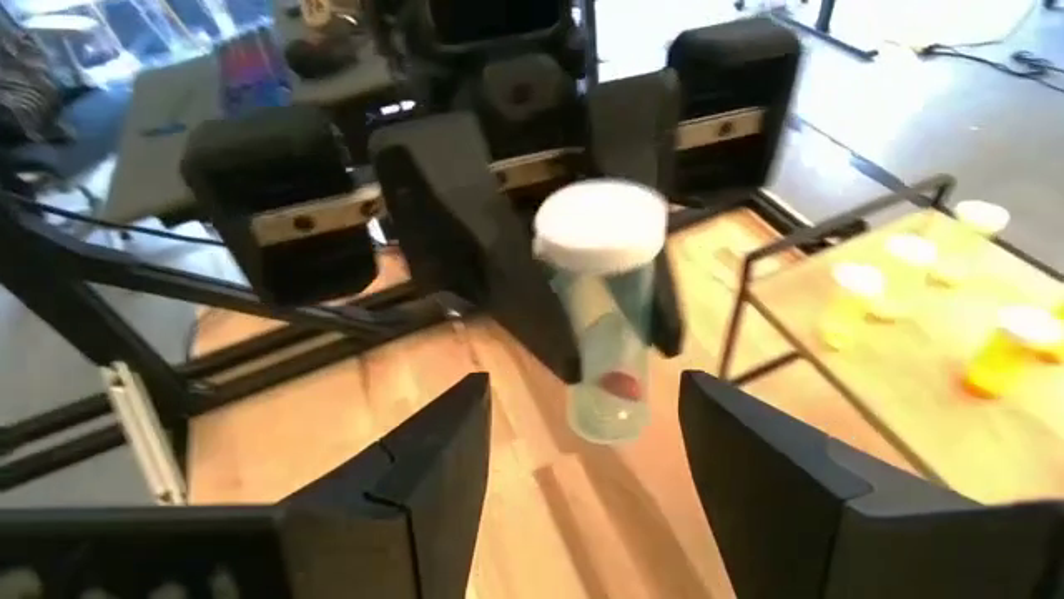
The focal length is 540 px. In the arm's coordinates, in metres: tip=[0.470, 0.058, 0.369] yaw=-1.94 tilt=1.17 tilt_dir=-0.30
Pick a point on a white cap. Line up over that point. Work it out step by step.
White cap: at (600, 225)
Where the gripper would land: below the image
Gap right in the image ≈ 0.005 m
Gap up in the image ≈ 0.022 m
Image right, in the arm's axes = (cos(yaw), sin(yaw)) = (cos(-1.94), sin(-1.94)) = (-0.361, -0.933)
Image up, in the arm's axes = (-sin(yaw), cos(yaw)) = (0.933, -0.361)
Move = gap right × image right + gap up × image up = 0.005 × (-0.361, -0.933) + 0.022 × (0.933, -0.361) = (0.019, -0.013) m
Target = tip + move = (0.470, 0.058) + (0.019, -0.013) = (0.489, 0.045) m
Distance to move = √(0.019² + (-0.013)²) = 0.023 m
Lined up before moving (within 0.02 m)? 0.023 ≥ 0.02, so no
